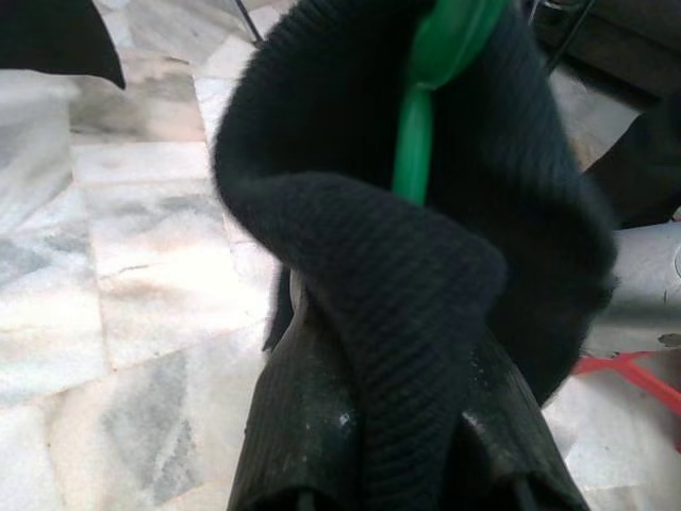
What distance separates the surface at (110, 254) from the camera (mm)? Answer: 869 millimetres
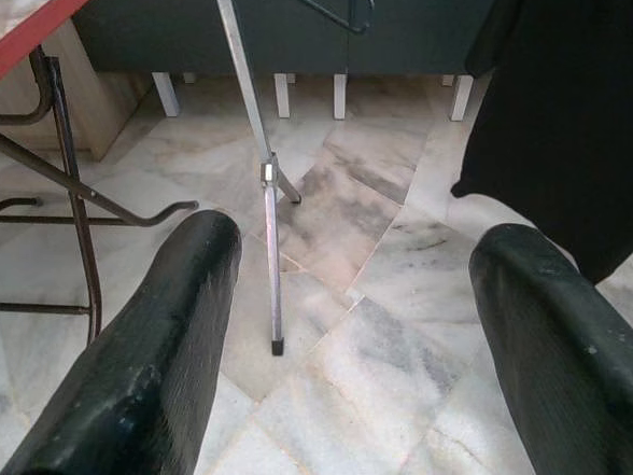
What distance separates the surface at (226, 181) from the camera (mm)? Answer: 1214 millimetres
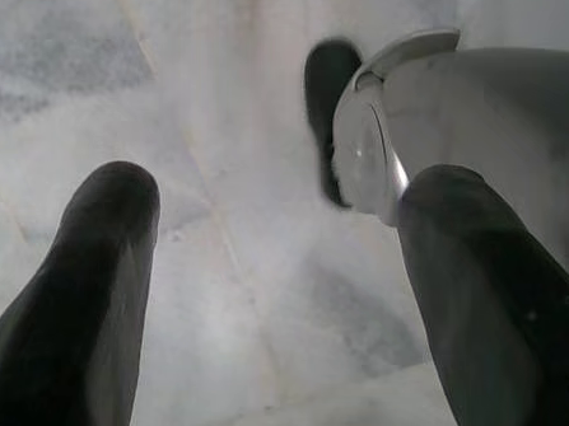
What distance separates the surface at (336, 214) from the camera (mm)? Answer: 608 millimetres
